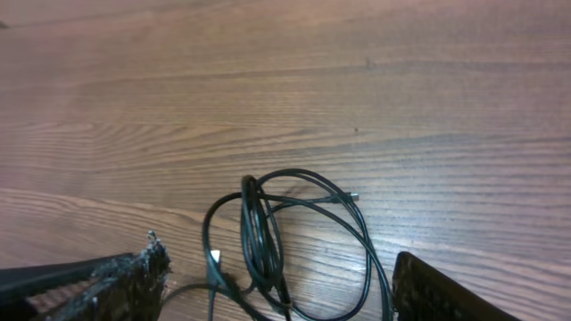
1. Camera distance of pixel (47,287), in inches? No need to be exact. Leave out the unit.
6
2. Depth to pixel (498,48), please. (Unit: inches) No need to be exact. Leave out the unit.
13
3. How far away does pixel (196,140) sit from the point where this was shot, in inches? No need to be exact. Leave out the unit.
16
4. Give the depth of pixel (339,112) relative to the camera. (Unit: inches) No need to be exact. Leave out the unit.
14
